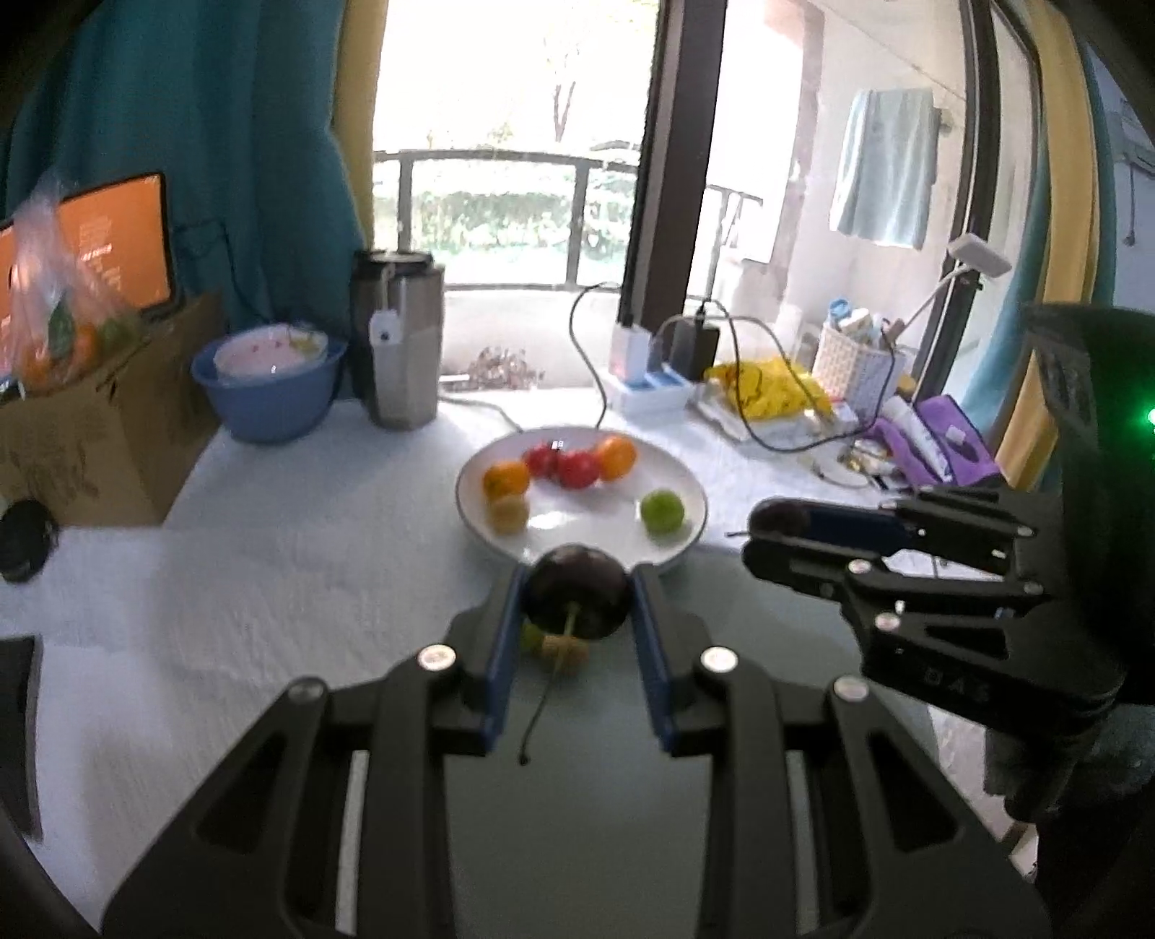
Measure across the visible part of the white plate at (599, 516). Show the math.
Physical span: about 17.7 cm
Opposite edges: (456, 489), (706, 505)
Span in pixels = sqrt((706 - 456)^2 + (505 - 489)^2) = 251 px
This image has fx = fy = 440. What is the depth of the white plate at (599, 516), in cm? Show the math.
Depth = focal length * physical span / span in pixels = 440 * 17.7 / 251 = 31.0 cm
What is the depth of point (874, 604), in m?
0.101
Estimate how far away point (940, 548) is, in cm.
13.0
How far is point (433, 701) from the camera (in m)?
0.070
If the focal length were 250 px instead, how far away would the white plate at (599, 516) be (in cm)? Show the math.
Depth = focal length * physical span / span in pixels = 250 * 17.7 / 251 = 17.6 cm
